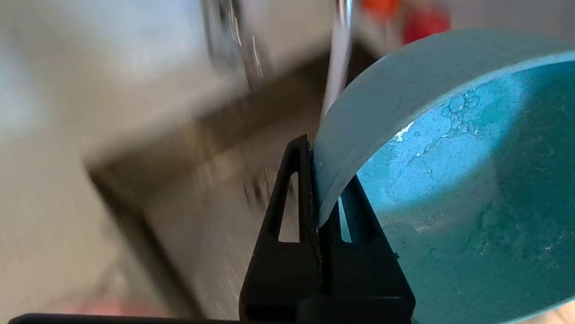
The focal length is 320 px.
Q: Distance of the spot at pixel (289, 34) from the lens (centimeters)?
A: 53.7 centimeters.
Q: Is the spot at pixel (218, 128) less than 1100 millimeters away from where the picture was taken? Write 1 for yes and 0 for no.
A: 1
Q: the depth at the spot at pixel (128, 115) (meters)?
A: 0.418 meters.
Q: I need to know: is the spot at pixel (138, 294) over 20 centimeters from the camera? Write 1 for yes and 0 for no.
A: 1
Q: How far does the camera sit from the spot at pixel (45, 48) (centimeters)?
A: 37.1 centimeters.
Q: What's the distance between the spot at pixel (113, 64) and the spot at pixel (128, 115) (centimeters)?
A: 8.1 centimeters.
